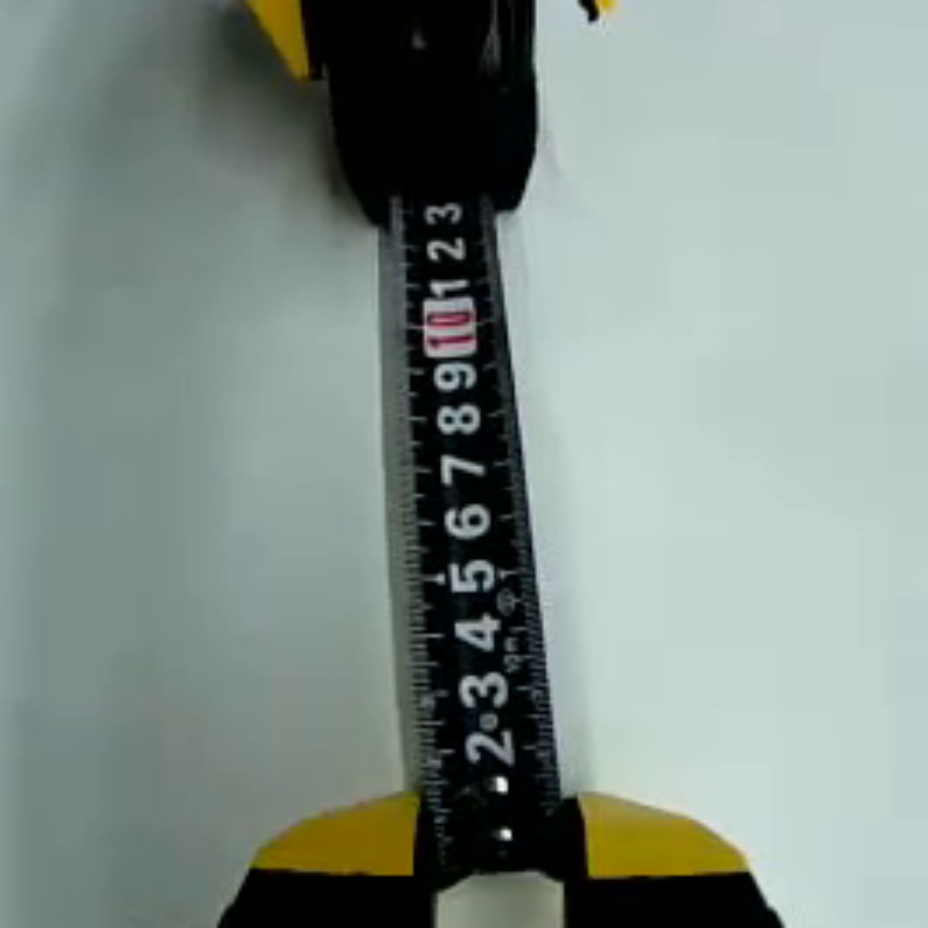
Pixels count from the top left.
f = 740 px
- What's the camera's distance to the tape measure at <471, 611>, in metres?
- 0.127 m
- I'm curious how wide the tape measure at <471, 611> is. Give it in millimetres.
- 25 mm
